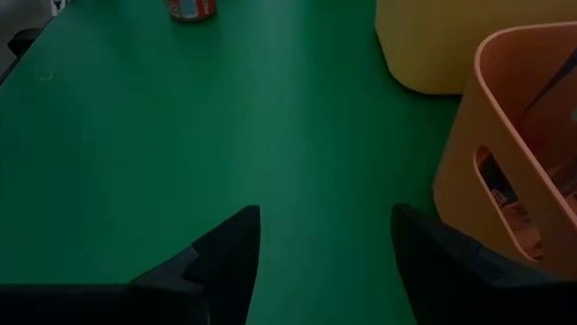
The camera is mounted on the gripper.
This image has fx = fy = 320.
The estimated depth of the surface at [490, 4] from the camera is 0.236 metres.
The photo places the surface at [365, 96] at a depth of 0.322 metres.
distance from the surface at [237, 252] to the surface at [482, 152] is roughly 0.156 metres
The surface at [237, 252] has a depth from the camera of 0.075 metres.
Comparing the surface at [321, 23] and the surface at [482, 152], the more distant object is the surface at [321, 23].
